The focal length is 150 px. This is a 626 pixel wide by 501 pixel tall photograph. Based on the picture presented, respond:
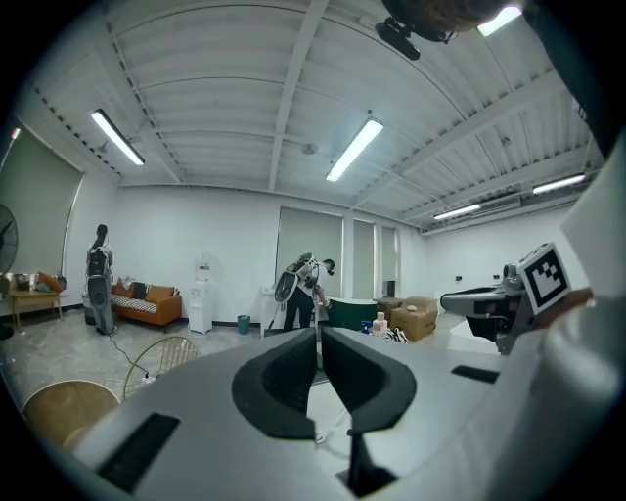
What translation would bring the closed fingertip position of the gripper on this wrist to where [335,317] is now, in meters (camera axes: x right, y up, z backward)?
(0.355, -1.169, -2.508)

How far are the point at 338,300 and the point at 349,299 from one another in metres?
0.48

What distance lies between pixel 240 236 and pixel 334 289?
2.28 meters

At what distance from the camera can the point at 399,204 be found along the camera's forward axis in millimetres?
3270

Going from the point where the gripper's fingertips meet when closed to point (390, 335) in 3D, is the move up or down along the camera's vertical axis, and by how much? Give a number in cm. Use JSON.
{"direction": "down", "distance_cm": 79.7}

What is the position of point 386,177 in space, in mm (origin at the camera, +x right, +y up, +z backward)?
(1237, 1300, -2263)

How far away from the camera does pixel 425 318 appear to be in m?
2.07

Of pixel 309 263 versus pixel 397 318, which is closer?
pixel 309 263

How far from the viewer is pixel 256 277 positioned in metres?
2.64

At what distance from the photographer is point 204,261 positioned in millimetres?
2102

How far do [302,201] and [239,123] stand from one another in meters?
1.96

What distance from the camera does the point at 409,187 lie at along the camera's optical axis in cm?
254.2

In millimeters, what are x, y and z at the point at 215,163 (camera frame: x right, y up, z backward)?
(-1720, 1527, -2038)

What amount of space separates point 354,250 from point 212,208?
3.22 metres

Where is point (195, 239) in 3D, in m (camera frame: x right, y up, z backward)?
(-2.247, 0.244, -2.309)

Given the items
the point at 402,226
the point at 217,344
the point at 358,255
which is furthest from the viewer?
the point at 402,226

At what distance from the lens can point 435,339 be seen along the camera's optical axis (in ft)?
6.27

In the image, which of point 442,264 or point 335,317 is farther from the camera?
point 442,264

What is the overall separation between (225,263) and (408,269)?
464.4 cm

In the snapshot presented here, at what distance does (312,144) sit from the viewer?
4.662 ft

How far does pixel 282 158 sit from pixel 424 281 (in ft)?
17.11

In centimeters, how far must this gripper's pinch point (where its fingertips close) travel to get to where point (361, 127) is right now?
175.7

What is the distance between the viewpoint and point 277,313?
223.5 centimetres

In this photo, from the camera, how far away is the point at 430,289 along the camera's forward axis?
4.05 metres

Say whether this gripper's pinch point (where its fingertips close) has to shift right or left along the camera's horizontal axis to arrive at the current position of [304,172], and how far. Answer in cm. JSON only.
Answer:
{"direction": "left", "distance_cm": 20.1}

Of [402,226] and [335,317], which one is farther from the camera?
[402,226]

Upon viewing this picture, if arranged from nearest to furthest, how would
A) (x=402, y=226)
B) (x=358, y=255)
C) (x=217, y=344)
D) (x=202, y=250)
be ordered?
1. (x=217, y=344)
2. (x=202, y=250)
3. (x=358, y=255)
4. (x=402, y=226)
